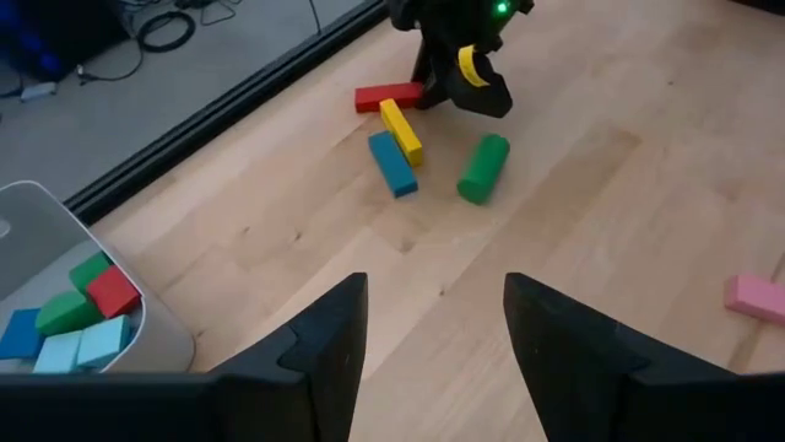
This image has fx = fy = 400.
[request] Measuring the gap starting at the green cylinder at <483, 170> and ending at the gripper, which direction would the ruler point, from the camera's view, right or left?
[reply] Left.
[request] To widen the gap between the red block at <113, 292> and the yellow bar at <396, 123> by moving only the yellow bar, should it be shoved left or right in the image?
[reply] Right.
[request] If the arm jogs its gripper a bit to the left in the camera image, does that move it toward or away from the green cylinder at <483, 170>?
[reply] Away from.
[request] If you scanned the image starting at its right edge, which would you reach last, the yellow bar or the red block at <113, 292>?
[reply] The red block.
